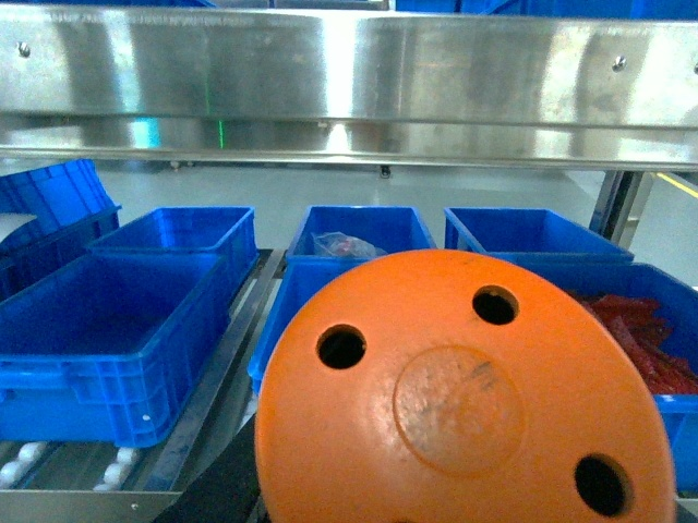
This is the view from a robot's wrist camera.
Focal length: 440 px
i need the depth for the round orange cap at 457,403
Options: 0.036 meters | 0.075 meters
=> 0.075 meters
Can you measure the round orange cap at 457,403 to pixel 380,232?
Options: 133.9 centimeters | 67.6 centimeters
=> 133.9 centimeters
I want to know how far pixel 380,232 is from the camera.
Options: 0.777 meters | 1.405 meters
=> 1.405 meters
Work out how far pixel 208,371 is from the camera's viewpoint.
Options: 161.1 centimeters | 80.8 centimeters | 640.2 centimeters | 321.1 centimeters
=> 80.8 centimeters
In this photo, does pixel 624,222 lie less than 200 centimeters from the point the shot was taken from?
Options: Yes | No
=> Yes
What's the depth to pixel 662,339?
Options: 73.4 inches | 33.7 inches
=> 33.7 inches
